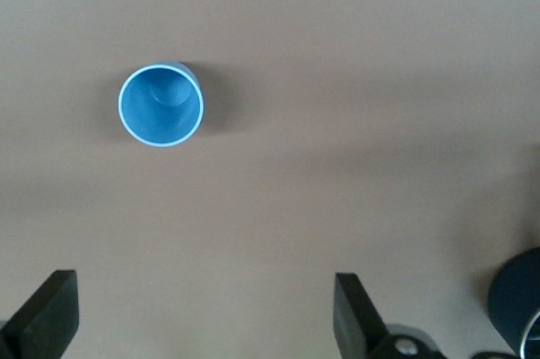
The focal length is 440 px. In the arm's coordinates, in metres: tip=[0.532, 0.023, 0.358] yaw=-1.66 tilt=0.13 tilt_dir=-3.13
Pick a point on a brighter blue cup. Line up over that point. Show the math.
Brighter blue cup: at (159, 106)
Going straight down, the gripper lands at: (222, 99)
Offset right in the image: about -0.071 m
Offset up in the image: about -0.005 m
Image right, in the arm's axes = (cos(yaw), sin(yaw)) = (cos(-1.66), sin(-1.66)) = (-0.089, -0.996)
Image up, in the arm's axes = (-sin(yaw), cos(yaw)) = (0.996, -0.089)
Move = offset right * image right + offset up * image up = -0.071 * (-0.089, -0.996) + (-0.005) * (0.996, -0.089) = (0.001, 0.071) m
Target = tip + move = (0.532, 0.023) + (0.001, 0.071) = (0.533, 0.094) m
Distance to move = sqrt(0.001^2 + 0.071^2) = 0.071 m
Already lined up (within 0.02 m)? 0.071 >= 0.02, so no
